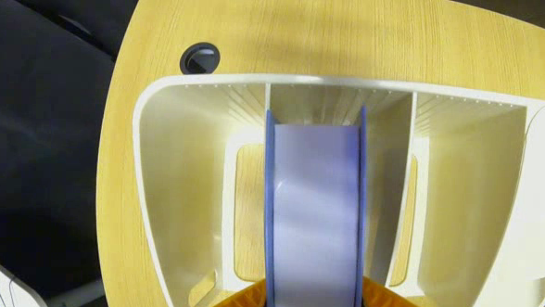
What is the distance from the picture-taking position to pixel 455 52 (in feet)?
1.105

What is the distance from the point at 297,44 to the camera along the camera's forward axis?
37.5 cm

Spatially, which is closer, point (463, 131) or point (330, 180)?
point (330, 180)

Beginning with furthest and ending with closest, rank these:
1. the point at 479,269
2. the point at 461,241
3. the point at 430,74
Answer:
the point at 430,74 > the point at 461,241 > the point at 479,269

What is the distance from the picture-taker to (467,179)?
0.223 metres

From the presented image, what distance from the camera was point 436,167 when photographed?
30.2cm

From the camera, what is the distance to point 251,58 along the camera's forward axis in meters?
0.384

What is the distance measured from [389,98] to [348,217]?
0.090 m

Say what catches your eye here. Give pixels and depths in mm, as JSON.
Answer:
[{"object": "white bookshelf", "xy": [521, 211], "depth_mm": 154}, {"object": "book", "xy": [314, 240], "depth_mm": 116}]

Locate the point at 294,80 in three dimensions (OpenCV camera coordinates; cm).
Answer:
(1.1, -4.3, 14.9)

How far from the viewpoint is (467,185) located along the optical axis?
0.731ft

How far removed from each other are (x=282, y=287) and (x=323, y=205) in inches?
1.76

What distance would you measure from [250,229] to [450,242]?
23.2cm

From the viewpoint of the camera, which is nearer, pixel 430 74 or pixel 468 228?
pixel 468 228

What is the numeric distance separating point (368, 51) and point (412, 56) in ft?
0.204

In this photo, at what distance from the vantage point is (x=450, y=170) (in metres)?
0.261

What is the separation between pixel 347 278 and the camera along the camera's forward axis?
112 mm

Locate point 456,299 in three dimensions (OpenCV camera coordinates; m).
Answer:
(0.165, 0.155, 0.205)
